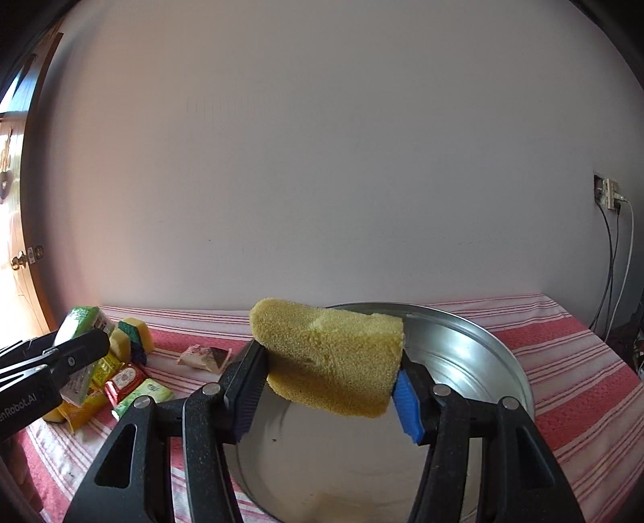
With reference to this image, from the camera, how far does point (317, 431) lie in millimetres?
198

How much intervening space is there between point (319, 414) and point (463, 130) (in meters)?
0.46

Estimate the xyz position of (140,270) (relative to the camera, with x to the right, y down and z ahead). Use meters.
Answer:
(-0.437, -0.015, 0.475)

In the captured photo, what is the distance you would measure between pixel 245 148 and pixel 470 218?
402 mm

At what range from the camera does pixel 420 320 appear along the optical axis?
28.8 centimetres

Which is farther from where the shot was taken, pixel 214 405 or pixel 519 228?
pixel 519 228

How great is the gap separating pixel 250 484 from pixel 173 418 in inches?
5.77

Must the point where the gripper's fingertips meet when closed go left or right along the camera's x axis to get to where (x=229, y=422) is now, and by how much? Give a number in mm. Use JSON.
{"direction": "left", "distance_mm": 30}

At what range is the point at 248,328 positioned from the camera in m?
0.39

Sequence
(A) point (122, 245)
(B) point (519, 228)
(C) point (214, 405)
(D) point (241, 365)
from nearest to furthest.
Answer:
(C) point (214, 405)
(D) point (241, 365)
(B) point (519, 228)
(A) point (122, 245)

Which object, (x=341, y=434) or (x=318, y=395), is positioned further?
(x=341, y=434)

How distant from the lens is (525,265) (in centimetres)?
37.9

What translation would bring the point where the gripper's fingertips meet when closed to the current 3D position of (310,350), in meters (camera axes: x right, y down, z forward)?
(-0.006, -0.006, -0.029)

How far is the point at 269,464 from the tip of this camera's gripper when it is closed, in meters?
0.14

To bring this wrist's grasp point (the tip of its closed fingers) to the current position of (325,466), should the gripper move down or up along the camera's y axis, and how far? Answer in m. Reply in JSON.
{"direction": "down", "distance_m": 0.120}

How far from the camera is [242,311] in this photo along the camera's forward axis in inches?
17.76

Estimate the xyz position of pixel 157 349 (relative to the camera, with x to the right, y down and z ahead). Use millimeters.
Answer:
(-275, 119, 331)

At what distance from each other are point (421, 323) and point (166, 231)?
0.49m

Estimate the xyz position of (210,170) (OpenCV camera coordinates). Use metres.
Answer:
(-0.201, -0.191, 0.382)

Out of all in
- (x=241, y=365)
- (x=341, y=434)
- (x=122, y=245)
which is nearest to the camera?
(x=241, y=365)

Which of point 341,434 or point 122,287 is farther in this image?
point 122,287

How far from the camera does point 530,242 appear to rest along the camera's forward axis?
36.2 centimetres

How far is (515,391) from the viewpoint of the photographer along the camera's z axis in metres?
0.15

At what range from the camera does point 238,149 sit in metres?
0.36

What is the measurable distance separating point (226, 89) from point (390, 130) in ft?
0.97

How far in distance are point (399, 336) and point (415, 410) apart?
0.03 meters

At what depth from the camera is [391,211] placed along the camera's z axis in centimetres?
37.8
